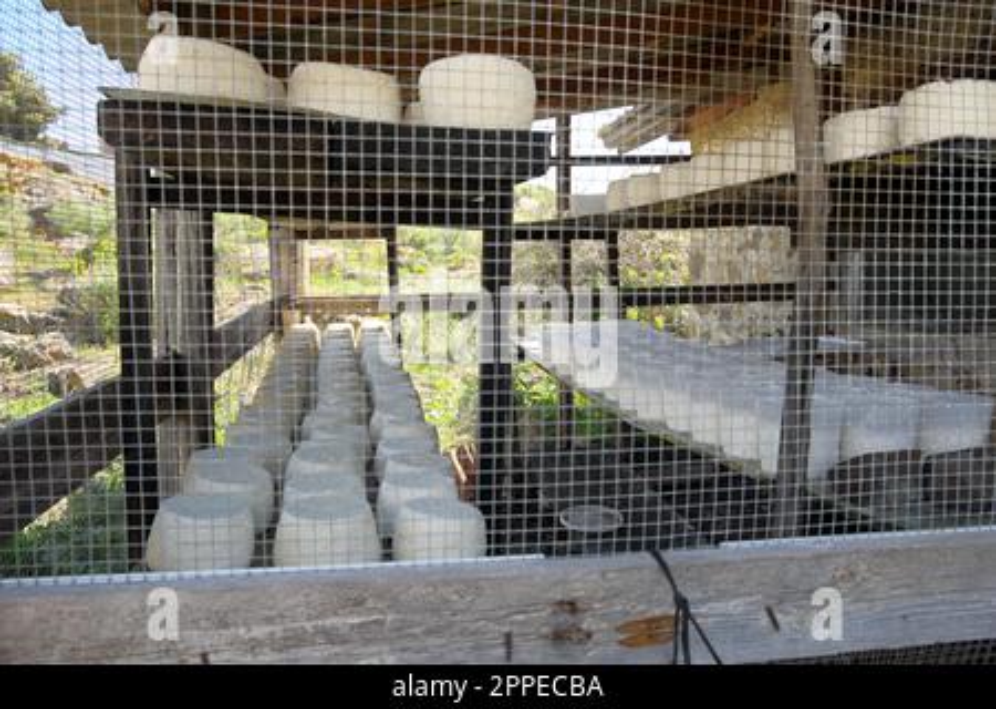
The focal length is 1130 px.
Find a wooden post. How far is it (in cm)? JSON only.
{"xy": [138, 351], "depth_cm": 196.4}
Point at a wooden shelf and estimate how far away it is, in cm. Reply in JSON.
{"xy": [317, 160], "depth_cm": 191.8}
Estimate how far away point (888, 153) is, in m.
1.998
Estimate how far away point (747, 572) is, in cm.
170.5
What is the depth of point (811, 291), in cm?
176.9
